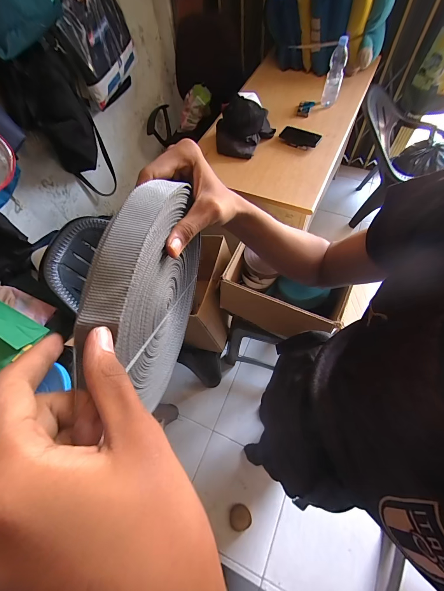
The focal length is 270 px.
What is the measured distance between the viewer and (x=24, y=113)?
92.9 cm

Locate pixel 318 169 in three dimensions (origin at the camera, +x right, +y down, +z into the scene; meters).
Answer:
(0.377, -0.494, 1.057)

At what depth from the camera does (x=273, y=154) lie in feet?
3.642

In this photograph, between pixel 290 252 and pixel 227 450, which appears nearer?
pixel 290 252

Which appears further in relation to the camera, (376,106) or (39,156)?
(376,106)

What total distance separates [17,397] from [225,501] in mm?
1382

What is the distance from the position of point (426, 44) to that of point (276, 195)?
1.334 meters

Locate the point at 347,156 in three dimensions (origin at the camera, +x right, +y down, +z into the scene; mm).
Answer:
(959, -1063, 2065)

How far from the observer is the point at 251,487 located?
1.207 meters

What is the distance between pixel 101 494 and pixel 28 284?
127.3 cm

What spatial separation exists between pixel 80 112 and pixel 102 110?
25.3 centimetres

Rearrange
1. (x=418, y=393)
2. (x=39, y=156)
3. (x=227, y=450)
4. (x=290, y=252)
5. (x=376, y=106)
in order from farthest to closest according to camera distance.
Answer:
1. (x=376, y=106)
2. (x=227, y=450)
3. (x=39, y=156)
4. (x=290, y=252)
5. (x=418, y=393)

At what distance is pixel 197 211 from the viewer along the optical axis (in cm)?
23.7

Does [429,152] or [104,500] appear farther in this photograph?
[429,152]

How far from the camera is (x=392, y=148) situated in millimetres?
1786

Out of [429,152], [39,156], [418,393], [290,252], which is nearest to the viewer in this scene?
[418,393]

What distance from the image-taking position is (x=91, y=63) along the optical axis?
3.555 ft

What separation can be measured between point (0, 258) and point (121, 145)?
0.846 metres

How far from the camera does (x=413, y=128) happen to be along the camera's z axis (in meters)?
1.713

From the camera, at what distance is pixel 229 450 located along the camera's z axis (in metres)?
1.285

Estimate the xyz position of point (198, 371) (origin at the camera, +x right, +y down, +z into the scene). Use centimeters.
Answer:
(-10.7, 33.7, 120.7)

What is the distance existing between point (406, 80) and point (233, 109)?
1213 millimetres

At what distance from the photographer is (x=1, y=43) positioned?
2.437 ft
